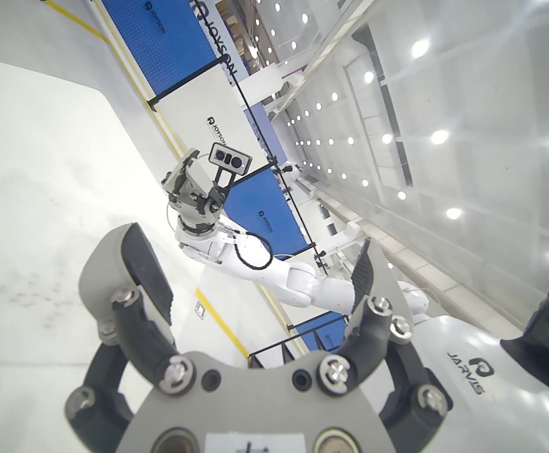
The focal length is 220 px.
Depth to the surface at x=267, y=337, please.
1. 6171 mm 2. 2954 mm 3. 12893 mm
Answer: 2.
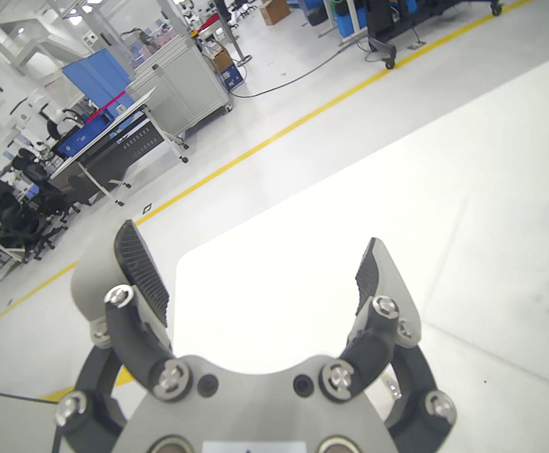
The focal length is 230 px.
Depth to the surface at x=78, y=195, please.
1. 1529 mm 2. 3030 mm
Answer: 2.
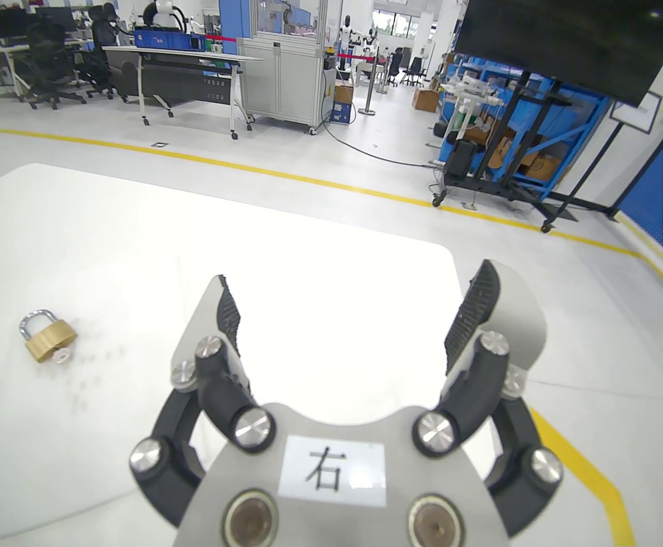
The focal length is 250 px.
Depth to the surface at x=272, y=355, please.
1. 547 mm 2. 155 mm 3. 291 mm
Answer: 3.
